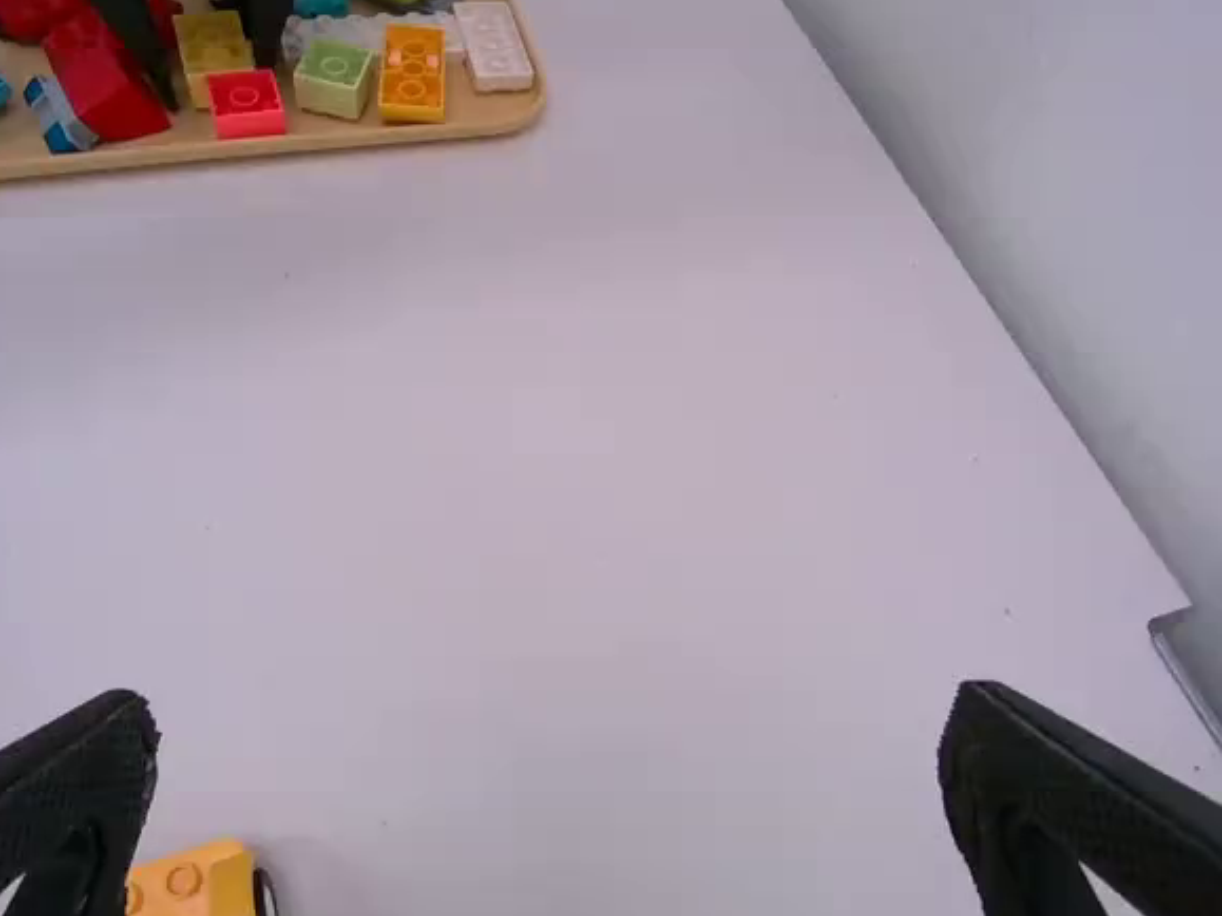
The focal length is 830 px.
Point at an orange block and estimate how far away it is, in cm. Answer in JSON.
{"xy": [414, 74], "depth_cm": 41.8}
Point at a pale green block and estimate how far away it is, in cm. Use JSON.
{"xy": [332, 81], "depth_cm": 40.9}
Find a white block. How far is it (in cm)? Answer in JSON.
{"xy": [494, 45], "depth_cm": 45.6}
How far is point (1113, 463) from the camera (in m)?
0.403
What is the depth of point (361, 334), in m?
0.365
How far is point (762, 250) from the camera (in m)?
0.426
